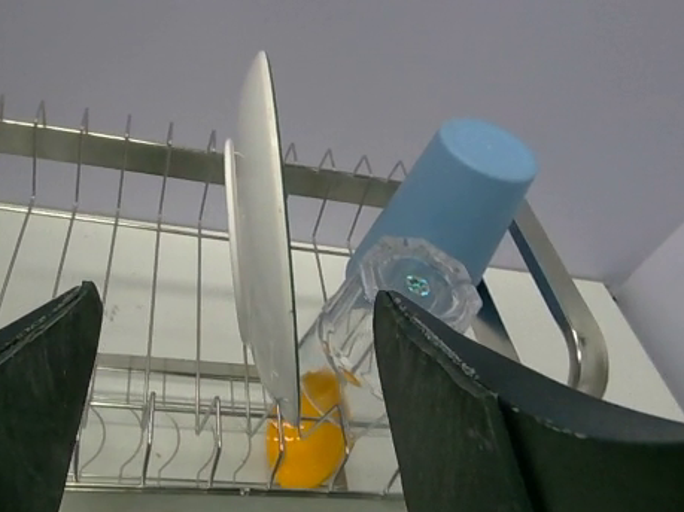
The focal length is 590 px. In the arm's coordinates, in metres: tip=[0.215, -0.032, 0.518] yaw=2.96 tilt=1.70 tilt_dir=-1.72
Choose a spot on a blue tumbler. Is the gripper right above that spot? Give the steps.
Blue tumbler: at (461, 195)
Spot straight below the gripper: below the picture
Gap right in the picture ≈ 0.138 m
Gap up in the picture ≈ 0.156 m
Picture right, in the arm's axes = (cos(yaw), sin(yaw)) = (cos(2.96), sin(2.96)) = (-0.984, 0.181)
Picture up, in the arm's axes = (-sin(yaw), cos(yaw)) = (-0.181, -0.984)
Move = gap right · picture right + gap up · picture up = 0.138 · (-0.984, 0.181) + 0.156 · (-0.181, -0.984) = (-0.164, -0.129) m
Target = tip + move = (0.215, -0.032) + (-0.164, -0.129) = (0.051, -0.161) m
Length of the move = √((-0.164)² + (-0.129)²) = 0.209 m
Lined up (within 0.02 m)? 0.209 ≥ 0.02, so no
